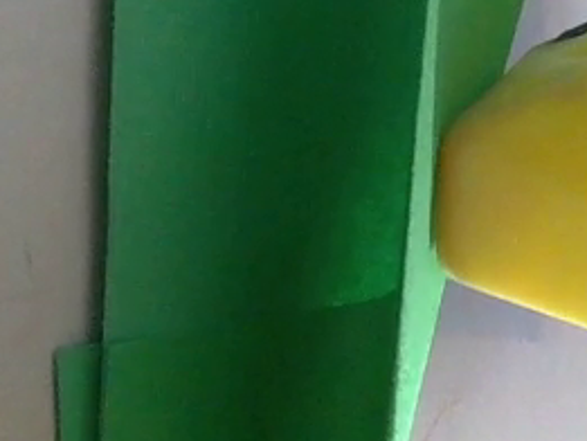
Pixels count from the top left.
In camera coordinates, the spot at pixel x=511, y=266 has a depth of 9.1cm.
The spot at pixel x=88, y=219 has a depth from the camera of 7.9cm.
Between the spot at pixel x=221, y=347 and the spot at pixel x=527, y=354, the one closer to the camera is the spot at pixel x=221, y=347.
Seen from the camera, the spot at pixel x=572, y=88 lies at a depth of 8.7cm.
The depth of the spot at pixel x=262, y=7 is 8.8cm.
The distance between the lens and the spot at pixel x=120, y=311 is 8.0cm.
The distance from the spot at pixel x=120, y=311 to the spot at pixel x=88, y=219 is 0.9cm.
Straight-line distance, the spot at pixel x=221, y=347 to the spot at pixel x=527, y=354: 12.9cm.
